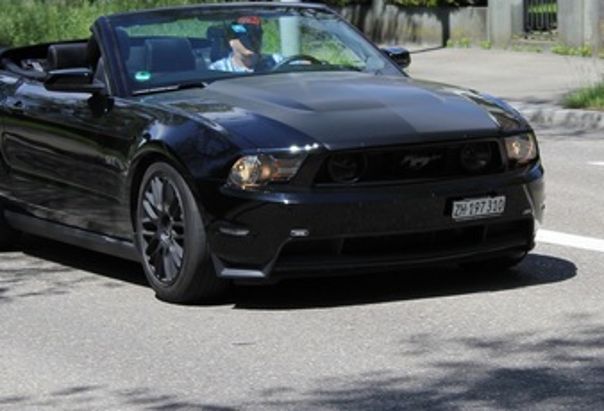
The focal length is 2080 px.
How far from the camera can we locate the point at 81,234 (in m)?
10.9

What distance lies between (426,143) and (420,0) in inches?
898

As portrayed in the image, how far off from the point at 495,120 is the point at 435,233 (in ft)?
2.22

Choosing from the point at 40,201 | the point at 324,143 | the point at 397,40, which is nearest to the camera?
the point at 324,143

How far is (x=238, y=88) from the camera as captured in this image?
10.3 meters

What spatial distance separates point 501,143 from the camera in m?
9.83

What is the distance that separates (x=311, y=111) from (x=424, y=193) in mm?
678

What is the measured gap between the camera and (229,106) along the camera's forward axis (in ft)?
32.5

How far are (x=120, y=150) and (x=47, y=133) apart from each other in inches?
38.3

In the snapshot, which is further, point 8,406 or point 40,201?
point 40,201

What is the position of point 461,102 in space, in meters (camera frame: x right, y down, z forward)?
(0.78, -0.50, 10.09)

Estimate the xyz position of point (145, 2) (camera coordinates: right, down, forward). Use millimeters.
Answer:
(-2462, -3197, 32873)

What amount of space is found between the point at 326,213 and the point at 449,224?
2.02ft

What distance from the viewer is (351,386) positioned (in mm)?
7955

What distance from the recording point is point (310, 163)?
9.35 meters

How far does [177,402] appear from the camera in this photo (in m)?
7.83

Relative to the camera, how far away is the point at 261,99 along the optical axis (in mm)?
10000

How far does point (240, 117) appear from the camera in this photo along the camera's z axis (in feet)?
31.8

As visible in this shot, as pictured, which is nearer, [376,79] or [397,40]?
[376,79]

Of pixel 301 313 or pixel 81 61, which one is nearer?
pixel 301 313

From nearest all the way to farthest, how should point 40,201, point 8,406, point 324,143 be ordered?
point 8,406
point 324,143
point 40,201

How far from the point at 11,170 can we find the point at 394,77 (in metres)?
2.28

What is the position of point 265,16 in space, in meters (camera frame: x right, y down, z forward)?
(-0.20, -1.02, 11.25)
